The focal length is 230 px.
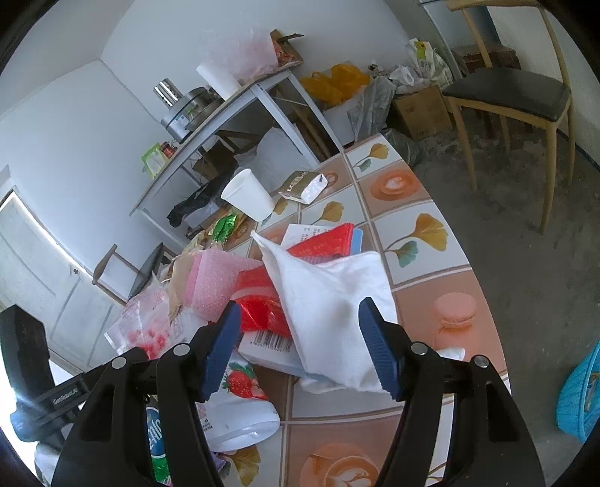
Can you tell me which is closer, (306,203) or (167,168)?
(306,203)

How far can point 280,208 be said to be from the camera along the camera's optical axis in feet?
1.351

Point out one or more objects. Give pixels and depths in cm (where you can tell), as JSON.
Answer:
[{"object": "strawberry pouch", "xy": [240, 405], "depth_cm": 12.2}, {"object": "white paper napkin", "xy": [330, 300], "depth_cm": 12.5}, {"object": "red packet", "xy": [323, 244], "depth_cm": 18.0}, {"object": "blue basket", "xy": [581, 397]}]

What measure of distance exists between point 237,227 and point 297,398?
38.1 cm

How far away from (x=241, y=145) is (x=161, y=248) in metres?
1.223

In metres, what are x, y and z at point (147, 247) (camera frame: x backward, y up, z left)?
(-1.730, 0.004, 1.338)

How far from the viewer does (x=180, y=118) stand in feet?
2.812

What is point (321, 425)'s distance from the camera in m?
0.133

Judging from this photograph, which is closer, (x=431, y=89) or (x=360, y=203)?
(x=360, y=203)

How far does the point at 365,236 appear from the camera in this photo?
24.1cm

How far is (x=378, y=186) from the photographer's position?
0.932 ft

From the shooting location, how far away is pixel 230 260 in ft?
0.749

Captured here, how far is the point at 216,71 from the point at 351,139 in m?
1.031

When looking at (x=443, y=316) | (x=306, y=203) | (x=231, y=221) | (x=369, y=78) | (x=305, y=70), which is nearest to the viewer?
(x=443, y=316)

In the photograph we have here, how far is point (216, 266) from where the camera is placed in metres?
0.212

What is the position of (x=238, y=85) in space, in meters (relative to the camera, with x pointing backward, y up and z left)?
(-0.643, 0.572, 0.211)

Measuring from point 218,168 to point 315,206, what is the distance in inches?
67.66

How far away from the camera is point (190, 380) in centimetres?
6.1
